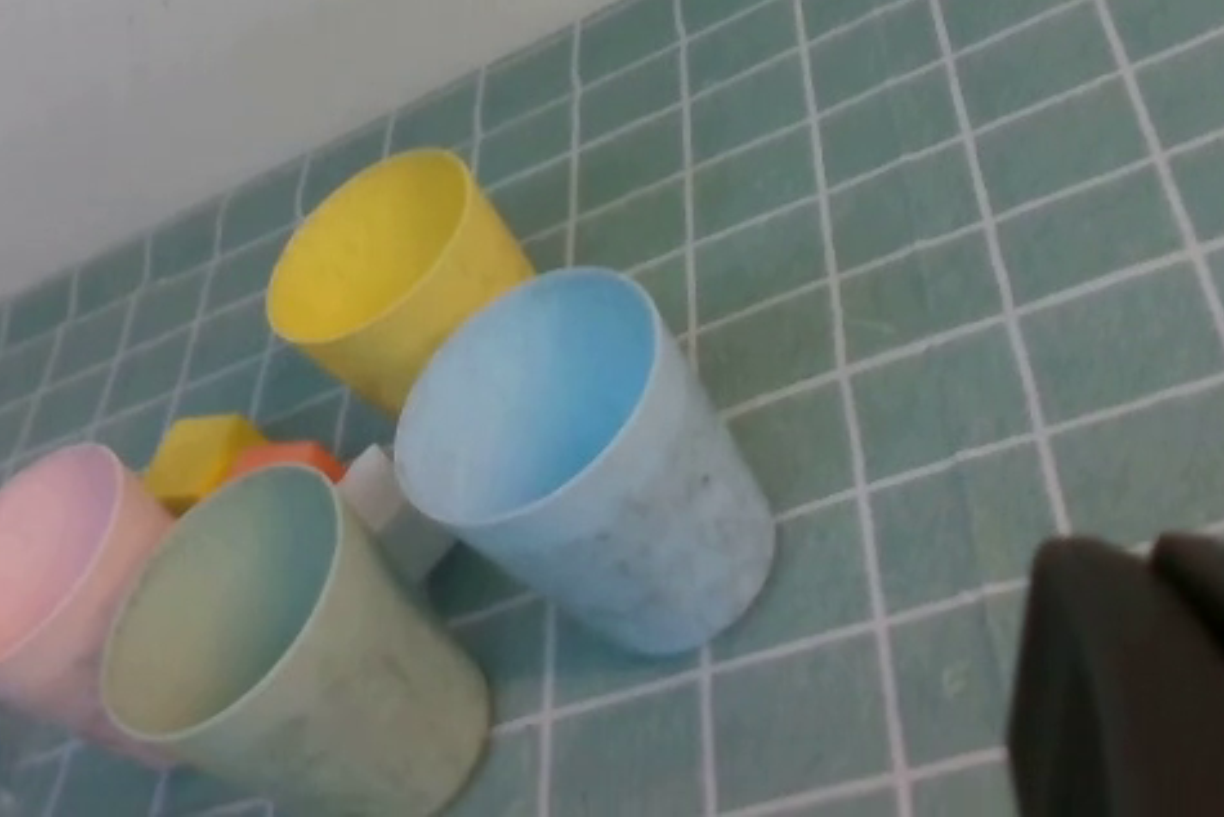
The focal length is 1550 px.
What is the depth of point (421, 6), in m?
0.682
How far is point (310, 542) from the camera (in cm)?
43.6
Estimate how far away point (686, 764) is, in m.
0.402
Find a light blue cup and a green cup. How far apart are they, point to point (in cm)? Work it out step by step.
Light blue cup: pixel (563, 442), depth ≈ 44.2 cm
Green cup: pixel (295, 655), depth ≈ 37.7 cm
Offset across the image ≈ 7.9 cm
Depth offset = 44.2 - 37.7 = 6.5 cm
Total distance = sqrt(offset across the image^2 + depth offset^2) = sqrt(7.9^2 + 6.5^2) = 10.2 cm
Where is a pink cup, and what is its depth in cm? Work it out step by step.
Location: (32, 583)
Edge pixels: (41, 716), (50, 454)
Span in the image = sqrt((50 - 41)^2 + (716 - 454)^2) = 262 px
Physical span ≈ 7.8 cm
Distance = focal length * physical span / span in the image = 1550 * 7.8 / 262 = 46.1 cm
